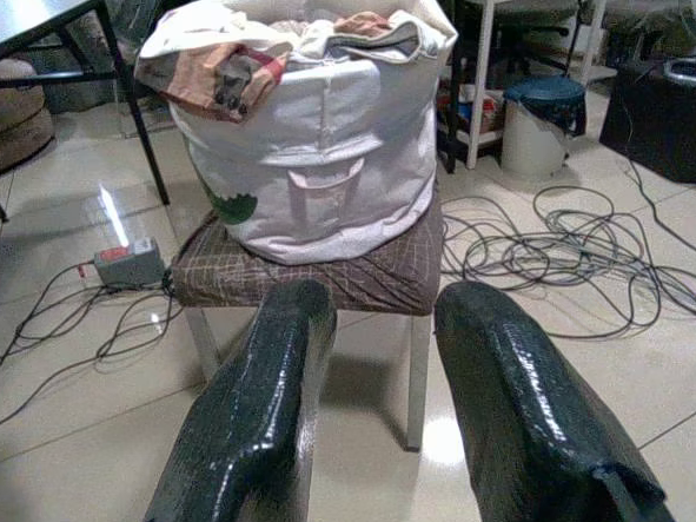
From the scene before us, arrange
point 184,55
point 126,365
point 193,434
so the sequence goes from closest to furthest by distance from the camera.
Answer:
point 193,434 → point 184,55 → point 126,365

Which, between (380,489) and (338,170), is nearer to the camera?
(338,170)

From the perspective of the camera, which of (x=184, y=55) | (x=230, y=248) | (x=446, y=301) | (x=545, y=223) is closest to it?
(x=446, y=301)

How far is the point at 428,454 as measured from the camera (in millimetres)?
842

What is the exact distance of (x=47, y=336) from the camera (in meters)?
1.135

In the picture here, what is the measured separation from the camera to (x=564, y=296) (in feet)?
3.714

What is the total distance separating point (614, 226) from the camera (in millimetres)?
1326

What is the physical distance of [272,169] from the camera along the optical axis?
1.921 feet

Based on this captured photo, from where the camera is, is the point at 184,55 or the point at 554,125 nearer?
the point at 184,55

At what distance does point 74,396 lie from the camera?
99.0 cm

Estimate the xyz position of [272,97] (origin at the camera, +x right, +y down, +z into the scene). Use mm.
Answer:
(-83, -179, 521)

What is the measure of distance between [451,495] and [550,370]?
0.819 metres

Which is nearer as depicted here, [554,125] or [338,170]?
[338,170]

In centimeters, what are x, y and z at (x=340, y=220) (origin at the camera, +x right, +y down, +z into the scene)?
(-1.0, -5.4, 64.6)

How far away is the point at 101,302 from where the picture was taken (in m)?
1.215

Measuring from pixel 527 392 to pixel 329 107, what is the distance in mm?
518

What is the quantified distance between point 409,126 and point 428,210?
0.164 meters

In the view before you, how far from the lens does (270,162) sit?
1.899 feet

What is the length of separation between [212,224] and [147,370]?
462 millimetres

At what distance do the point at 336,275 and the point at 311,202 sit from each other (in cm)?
10.7

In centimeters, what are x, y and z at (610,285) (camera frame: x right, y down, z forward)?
(63.0, 5.9, 114.9)

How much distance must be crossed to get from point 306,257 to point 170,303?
0.674 meters

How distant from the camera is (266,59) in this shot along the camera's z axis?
50.9 cm
